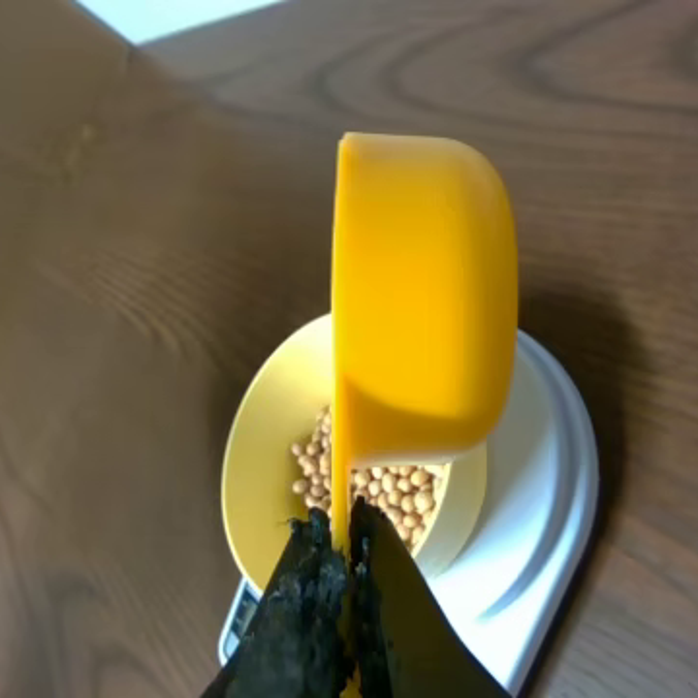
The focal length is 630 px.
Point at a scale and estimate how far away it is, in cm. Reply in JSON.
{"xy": [501, 584], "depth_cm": 22.9}
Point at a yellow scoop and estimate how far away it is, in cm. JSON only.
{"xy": [423, 249], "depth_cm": 9.8}
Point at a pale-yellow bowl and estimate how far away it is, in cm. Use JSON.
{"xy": [289, 388], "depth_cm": 29.1}
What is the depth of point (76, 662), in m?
0.456
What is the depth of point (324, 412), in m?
0.298
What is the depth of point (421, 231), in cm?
9.9
